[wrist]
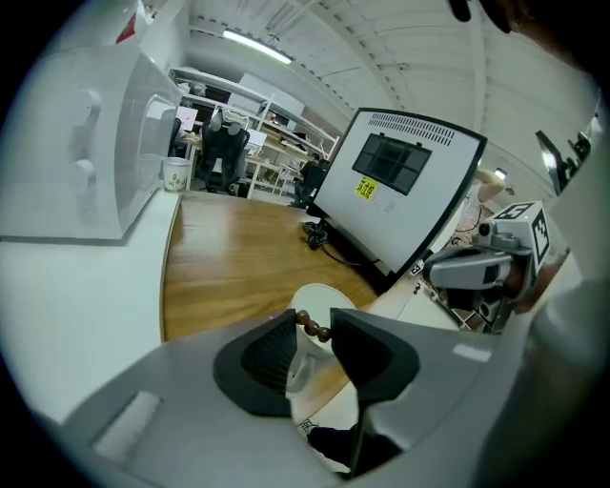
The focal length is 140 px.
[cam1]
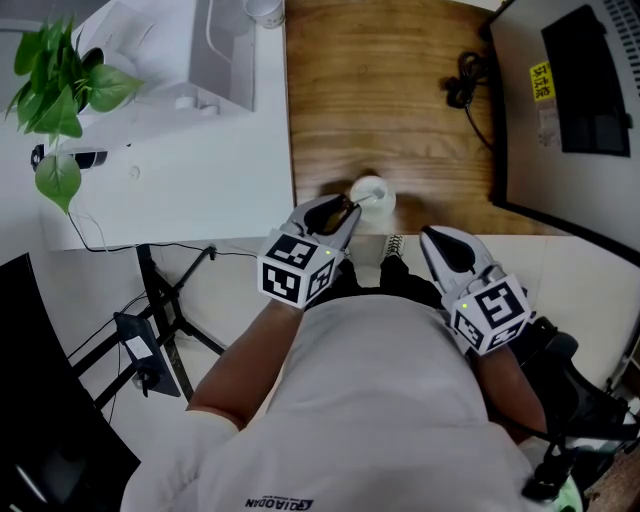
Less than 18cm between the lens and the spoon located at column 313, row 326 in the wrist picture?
Yep.

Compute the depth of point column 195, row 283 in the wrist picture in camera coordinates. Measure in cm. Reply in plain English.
From where the picture was taken, point column 195, row 283 in the wrist picture is about 18.2cm away.

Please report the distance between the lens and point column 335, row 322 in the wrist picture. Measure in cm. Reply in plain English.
The image puts point column 335, row 322 in the wrist picture at a depth of 10.4cm.

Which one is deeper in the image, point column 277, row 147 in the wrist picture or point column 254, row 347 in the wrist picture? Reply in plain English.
Depth comparison of point column 254, row 347 in the wrist picture and point column 277, row 147 in the wrist picture: the farther is point column 277, row 147 in the wrist picture.

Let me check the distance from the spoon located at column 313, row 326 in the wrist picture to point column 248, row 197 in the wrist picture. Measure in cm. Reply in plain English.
From the spoon located at column 313, row 326 in the wrist picture to point column 248, row 197 in the wrist picture it is 227.6cm.

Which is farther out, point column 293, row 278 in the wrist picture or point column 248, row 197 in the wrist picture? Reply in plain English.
Out of point column 293, row 278 in the wrist picture and point column 248, row 197 in the wrist picture, the one further from the camera is point column 248, row 197 in the wrist picture.

